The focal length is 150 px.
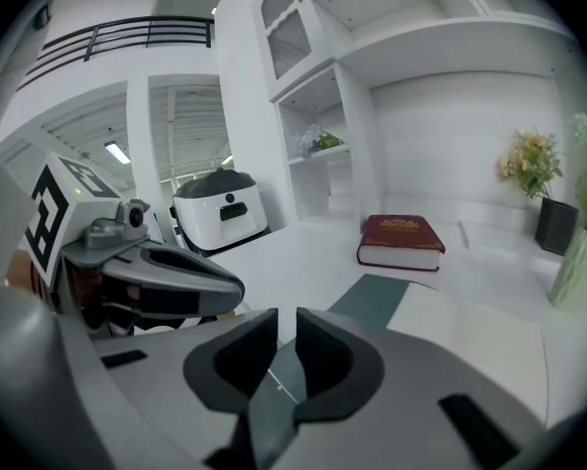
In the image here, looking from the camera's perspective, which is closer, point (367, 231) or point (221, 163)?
point (367, 231)

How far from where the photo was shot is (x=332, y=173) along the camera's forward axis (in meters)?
0.698

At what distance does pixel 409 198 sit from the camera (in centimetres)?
48.0

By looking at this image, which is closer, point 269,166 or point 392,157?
point 392,157

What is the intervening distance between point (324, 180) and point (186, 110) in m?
2.940

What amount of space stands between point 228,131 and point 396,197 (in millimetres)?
1706

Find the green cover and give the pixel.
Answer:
(370, 301)

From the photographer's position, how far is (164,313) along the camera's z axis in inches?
2.96

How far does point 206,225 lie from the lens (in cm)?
74.5

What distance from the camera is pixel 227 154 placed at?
4461 mm

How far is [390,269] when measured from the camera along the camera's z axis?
260mm

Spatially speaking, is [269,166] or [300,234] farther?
[269,166]

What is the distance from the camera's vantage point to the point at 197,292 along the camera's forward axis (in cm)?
8.9

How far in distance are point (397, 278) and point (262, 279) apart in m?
0.257

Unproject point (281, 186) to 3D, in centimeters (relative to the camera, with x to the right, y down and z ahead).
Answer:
(-8.0, -34.3, 103.6)

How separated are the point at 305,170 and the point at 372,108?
35.6 centimetres

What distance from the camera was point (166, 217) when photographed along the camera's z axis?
114.3cm

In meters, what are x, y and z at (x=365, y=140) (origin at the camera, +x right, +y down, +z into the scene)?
(0.220, -0.285, 0.398)
